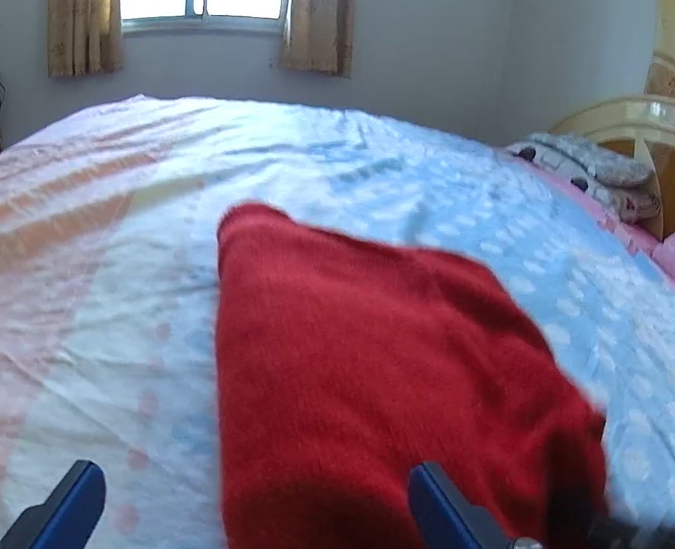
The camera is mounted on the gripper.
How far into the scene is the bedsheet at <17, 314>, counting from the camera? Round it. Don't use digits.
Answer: eight inches
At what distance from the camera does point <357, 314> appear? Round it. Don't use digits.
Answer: eight inches
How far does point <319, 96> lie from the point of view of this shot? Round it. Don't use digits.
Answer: seventy-six inches
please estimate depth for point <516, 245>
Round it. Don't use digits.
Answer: nineteen inches
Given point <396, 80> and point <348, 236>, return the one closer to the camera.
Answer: point <348, 236>
